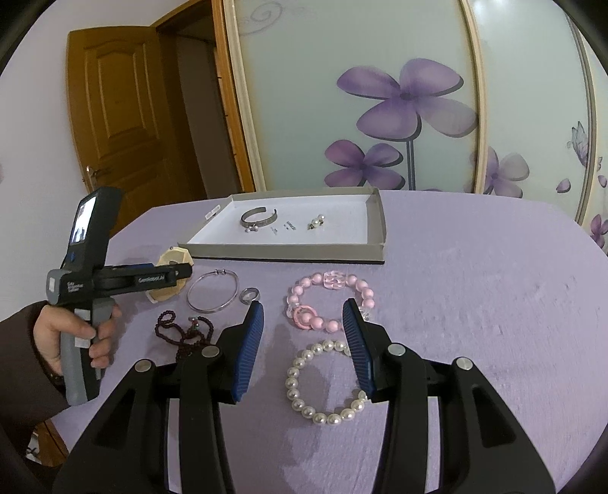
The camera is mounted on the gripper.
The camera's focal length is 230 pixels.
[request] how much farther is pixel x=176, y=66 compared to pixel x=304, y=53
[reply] About 69.3 centimeters
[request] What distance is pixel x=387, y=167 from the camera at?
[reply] About 68.7 centimeters
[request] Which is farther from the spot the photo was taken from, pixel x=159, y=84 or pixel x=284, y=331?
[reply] Pixel x=159, y=84
